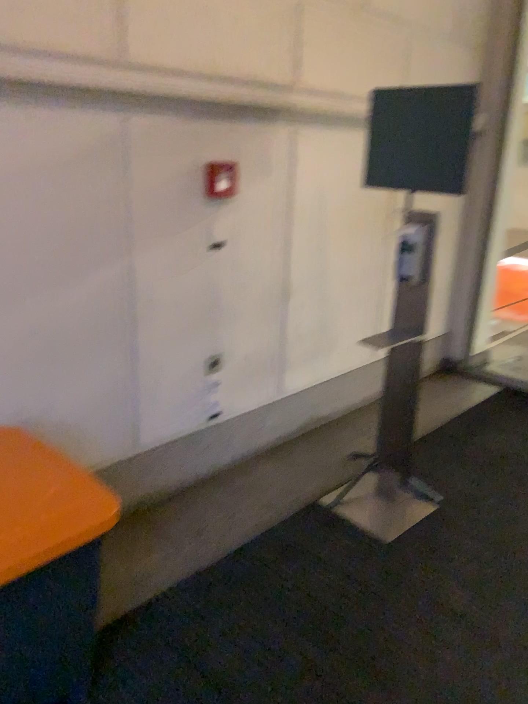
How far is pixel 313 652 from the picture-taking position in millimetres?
1925

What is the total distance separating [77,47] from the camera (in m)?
1.90

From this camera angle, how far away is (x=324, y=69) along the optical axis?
9.20 ft

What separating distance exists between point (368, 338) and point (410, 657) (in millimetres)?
2139

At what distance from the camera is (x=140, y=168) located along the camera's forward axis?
2.20m

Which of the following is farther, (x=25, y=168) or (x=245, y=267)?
(x=245, y=267)

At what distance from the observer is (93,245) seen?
213cm

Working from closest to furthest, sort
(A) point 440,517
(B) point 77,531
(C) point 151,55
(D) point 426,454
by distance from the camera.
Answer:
1. (B) point 77,531
2. (C) point 151,55
3. (A) point 440,517
4. (D) point 426,454

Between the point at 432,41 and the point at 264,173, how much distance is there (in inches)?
61.0

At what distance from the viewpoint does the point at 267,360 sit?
9.90ft

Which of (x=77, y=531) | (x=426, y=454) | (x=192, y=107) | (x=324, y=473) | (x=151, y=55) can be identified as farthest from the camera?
(x=426, y=454)

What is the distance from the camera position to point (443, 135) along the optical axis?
7.42 ft

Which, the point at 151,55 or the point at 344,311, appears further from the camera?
the point at 344,311

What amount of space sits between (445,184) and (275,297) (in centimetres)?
100

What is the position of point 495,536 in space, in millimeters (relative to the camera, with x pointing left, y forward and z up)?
(-1017, 2562, -842)

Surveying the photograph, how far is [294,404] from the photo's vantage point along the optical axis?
10.8 feet

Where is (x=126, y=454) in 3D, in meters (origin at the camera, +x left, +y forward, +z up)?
(0.59, 2.51, -0.47)

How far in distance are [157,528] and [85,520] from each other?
1.10m

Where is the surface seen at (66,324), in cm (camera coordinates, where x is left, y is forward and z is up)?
(72, 213, 7)

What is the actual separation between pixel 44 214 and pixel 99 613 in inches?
54.4

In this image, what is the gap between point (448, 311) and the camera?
14.2ft

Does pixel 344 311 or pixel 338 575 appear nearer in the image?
pixel 338 575

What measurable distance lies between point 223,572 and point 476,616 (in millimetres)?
941
